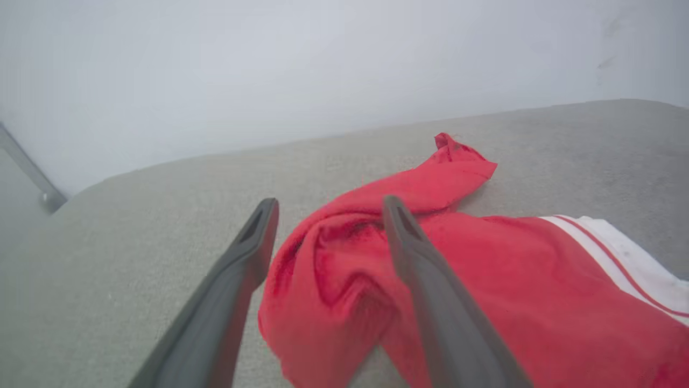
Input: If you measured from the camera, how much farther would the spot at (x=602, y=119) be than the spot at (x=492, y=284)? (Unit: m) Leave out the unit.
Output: 0.233
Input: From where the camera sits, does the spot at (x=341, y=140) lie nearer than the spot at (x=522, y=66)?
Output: Yes
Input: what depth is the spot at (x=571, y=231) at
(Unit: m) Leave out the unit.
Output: 0.188
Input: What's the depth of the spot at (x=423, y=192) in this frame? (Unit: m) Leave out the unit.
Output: 0.235
